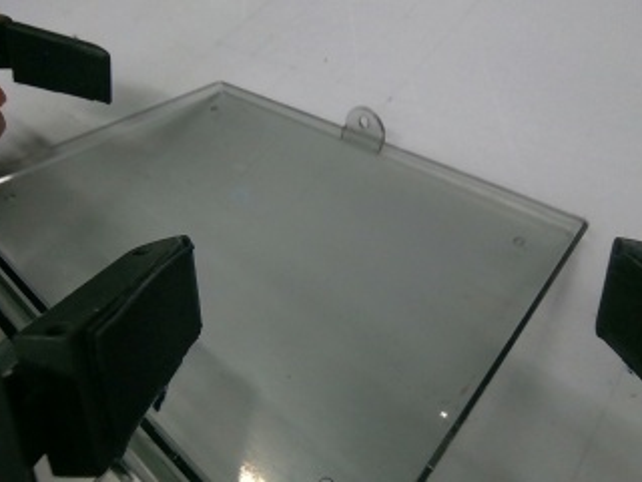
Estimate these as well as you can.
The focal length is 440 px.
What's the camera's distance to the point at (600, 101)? 0.161 m
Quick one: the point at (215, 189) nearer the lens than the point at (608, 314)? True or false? False
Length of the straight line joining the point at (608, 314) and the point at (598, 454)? 0.045 m
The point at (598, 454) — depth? 0.100 m
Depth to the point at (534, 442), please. 0.106 m
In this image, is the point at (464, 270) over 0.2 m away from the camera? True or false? False
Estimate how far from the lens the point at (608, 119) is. 0.155 m
